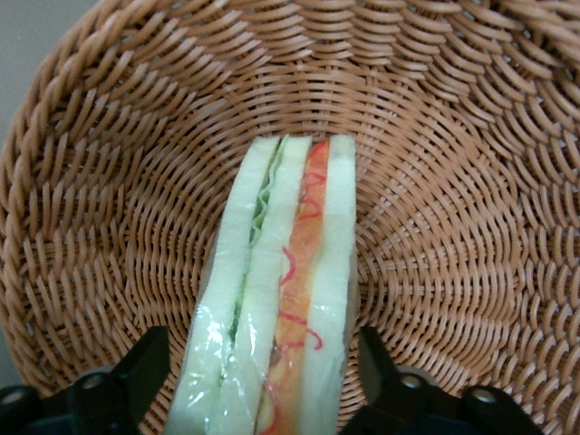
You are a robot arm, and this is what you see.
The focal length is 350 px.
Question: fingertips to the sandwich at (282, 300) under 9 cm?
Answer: yes

